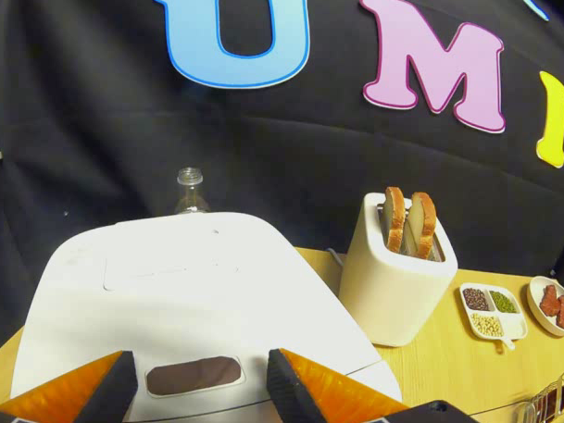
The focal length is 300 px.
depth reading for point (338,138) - 21.8 inches
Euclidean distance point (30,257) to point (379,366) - 36.3 inches
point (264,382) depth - 5.7 inches
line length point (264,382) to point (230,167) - 19.5 inches
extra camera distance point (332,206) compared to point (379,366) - 18.1 inches
